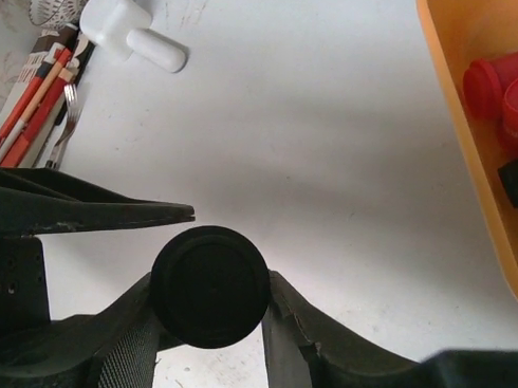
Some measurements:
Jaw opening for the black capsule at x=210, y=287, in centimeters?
I'd say 3.6 centimeters.
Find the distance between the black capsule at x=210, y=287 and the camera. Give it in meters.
Somewhere near 0.126 meters.
